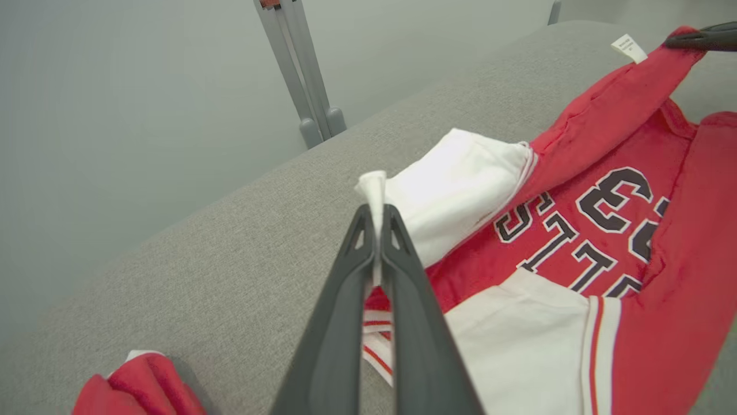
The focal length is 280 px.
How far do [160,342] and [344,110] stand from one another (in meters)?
0.60

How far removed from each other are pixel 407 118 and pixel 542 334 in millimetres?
295

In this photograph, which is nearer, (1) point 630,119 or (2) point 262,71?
(1) point 630,119

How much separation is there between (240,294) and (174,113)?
427 millimetres

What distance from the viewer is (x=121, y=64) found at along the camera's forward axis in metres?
0.42

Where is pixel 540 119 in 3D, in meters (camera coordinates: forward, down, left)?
(0.336, -0.096, -0.209)

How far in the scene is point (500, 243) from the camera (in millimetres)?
235

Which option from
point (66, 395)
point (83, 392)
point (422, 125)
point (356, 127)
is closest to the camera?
point (83, 392)

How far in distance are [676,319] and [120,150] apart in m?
0.73

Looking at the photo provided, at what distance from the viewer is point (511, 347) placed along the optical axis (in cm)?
17.8

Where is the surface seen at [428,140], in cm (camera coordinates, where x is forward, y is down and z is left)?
(34.0, -7.0, -7.3)

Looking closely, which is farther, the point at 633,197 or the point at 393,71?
the point at 393,71

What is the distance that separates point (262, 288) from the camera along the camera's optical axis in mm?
244

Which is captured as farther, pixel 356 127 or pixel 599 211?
pixel 356 127

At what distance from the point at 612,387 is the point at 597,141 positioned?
0.641 feet

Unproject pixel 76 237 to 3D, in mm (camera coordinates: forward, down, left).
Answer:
(515, 76, 560)

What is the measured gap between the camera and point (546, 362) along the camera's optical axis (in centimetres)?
17.0

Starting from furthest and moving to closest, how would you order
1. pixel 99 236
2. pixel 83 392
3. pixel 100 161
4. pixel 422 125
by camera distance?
pixel 99 236
pixel 100 161
pixel 422 125
pixel 83 392

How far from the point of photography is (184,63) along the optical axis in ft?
1.54

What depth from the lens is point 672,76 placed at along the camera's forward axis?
0.26m

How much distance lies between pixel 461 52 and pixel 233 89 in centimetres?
64.0

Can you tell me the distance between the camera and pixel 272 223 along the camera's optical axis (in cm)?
29.4

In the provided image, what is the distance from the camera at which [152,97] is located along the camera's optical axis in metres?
0.47
